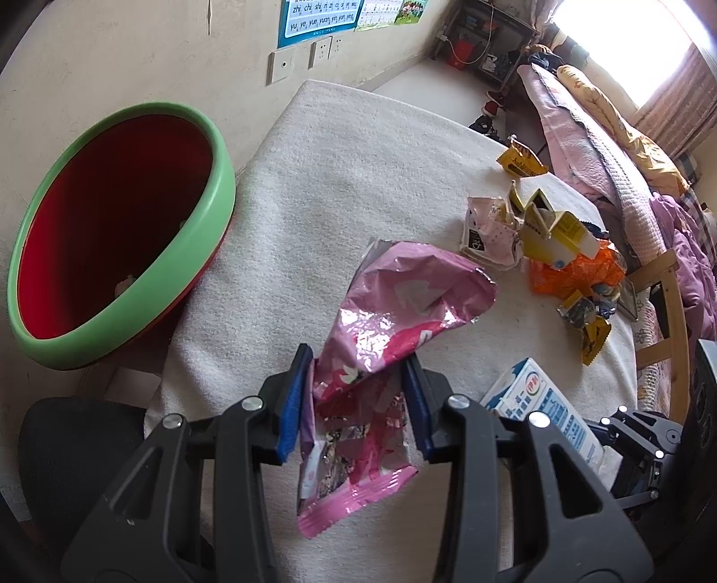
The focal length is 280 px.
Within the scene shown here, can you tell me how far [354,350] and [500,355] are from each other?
14.5 cm

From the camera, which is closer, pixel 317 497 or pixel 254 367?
pixel 317 497

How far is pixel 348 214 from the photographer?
7.98 inches

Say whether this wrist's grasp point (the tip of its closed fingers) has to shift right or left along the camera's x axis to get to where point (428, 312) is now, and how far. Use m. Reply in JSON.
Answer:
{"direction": "right", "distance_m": 0.031}

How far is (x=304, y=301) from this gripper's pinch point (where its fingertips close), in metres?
0.055

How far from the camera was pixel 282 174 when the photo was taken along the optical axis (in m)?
0.206

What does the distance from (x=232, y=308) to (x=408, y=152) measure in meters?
0.218

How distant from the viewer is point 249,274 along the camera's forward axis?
164 millimetres

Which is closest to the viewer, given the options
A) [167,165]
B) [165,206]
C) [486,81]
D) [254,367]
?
[254,367]

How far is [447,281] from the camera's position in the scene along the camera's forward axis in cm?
12.2

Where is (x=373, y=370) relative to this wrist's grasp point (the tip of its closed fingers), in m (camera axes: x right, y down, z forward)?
(0.006, -0.004, -0.037)

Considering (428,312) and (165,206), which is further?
(165,206)

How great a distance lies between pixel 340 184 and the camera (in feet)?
0.698

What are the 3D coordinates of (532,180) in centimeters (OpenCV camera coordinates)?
(24.3, -13.9, 30.7)

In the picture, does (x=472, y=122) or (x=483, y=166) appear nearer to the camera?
(x=483, y=166)

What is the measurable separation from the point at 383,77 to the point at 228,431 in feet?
5.025

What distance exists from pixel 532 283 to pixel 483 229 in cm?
8.2

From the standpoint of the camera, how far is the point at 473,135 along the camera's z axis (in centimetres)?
31.1

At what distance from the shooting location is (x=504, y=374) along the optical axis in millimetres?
164

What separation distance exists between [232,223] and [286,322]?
80mm

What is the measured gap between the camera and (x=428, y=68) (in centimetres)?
149.8

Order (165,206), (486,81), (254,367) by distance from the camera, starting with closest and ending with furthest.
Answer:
(254,367) < (165,206) < (486,81)

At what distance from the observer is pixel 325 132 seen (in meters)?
0.241

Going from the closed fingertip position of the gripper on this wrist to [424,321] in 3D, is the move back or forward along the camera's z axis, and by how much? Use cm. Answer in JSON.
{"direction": "back", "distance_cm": 1.9}

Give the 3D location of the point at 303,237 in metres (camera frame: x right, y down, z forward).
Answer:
(-0.037, -0.030, 0.188)

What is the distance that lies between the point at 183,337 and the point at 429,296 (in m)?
0.136

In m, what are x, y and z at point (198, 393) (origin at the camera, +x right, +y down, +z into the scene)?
(-0.087, 0.061, 0.124)
